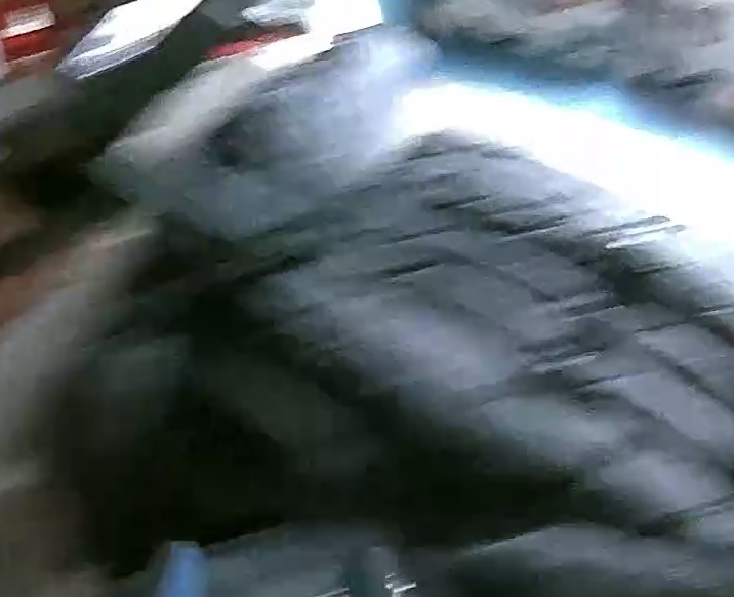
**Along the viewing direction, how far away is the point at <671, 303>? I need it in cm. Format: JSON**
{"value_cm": 38.5}

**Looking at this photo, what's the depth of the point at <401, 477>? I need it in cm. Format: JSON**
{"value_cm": 29.8}

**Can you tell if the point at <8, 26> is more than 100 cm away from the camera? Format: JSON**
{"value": true}

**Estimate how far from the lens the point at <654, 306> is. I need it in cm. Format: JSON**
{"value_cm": 38.3}

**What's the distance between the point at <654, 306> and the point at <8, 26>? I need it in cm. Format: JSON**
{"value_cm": 322.3}

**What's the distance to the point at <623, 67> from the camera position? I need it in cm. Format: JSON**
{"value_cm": 155.2}

